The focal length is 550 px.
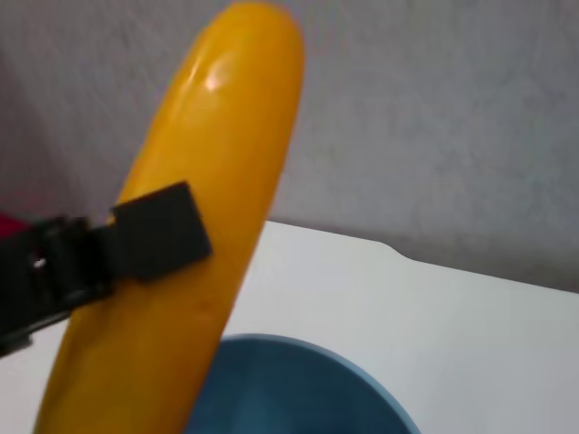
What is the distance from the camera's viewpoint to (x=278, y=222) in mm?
763

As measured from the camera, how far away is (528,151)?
1.683 feet

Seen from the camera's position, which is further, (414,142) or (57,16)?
(57,16)

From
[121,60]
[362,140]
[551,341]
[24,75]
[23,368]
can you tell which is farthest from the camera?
[24,75]

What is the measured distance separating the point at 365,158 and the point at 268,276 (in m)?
0.171

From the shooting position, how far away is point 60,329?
23.58 inches

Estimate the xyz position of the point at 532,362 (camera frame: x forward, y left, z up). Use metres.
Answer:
(0.443, -0.193, -0.116)

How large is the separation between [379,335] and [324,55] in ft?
0.971

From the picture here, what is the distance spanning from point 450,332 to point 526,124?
199 millimetres

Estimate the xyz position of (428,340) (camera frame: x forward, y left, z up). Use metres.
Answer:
(0.485, -0.121, -0.108)

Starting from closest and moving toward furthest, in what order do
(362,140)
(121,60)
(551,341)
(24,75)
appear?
(551,341) → (362,140) → (121,60) → (24,75)

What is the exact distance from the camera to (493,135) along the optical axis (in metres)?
0.525

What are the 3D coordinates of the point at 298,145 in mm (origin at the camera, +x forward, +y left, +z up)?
(675, -11, 88)

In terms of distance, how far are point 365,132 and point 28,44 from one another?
0.586 metres

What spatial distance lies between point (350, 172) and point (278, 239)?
0.128 metres

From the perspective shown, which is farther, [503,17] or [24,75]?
[24,75]

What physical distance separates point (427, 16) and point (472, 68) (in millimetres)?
62

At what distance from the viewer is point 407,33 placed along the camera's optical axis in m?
0.525

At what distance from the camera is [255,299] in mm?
579

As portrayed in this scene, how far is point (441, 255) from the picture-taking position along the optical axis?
2.045 ft

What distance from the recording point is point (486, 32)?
1.583ft

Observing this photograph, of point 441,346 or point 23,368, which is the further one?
point 23,368

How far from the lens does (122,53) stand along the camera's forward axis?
768 millimetres
